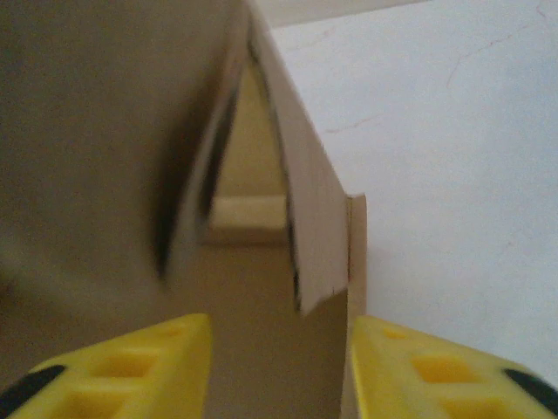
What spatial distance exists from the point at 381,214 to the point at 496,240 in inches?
2.76

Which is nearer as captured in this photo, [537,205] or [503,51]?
[537,205]

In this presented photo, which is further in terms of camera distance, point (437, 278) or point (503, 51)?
point (503, 51)

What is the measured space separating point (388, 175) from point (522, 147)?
96mm

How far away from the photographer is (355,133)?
0.295m

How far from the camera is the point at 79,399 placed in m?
0.059

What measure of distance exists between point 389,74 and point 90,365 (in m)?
0.350

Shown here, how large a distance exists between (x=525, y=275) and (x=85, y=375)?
0.706 feet

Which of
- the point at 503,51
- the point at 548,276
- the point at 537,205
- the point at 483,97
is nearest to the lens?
the point at 548,276

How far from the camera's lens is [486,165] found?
24.2cm

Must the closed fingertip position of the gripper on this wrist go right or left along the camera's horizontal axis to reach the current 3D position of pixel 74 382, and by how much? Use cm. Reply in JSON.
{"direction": "left", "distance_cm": 3.7}

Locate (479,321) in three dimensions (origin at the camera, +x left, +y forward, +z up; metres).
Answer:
(-0.107, 0.180, -0.059)

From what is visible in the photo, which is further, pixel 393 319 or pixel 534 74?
pixel 534 74

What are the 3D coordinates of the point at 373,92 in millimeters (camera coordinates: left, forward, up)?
(-92, 325, 112)

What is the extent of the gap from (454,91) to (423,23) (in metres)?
0.136

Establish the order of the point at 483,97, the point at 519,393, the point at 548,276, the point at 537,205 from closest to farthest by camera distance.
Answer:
the point at 519,393
the point at 548,276
the point at 537,205
the point at 483,97

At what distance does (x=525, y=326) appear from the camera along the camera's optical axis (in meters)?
0.173

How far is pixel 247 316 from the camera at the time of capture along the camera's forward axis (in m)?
0.225

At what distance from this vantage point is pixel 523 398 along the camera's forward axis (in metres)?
0.056

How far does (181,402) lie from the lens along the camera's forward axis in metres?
0.073

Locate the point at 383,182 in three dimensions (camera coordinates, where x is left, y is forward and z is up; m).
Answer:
(-0.079, 0.254, 0.020)

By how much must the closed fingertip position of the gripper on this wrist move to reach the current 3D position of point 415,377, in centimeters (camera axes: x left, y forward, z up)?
(-2.4, -3.2, 0.3)

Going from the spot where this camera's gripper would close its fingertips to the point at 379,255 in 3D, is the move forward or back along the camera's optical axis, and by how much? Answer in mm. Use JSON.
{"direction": "forward", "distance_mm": 124}

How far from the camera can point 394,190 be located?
247 millimetres

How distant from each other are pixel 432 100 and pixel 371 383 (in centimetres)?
28.1

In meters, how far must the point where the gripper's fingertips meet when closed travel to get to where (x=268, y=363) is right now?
0.124

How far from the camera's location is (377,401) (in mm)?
76
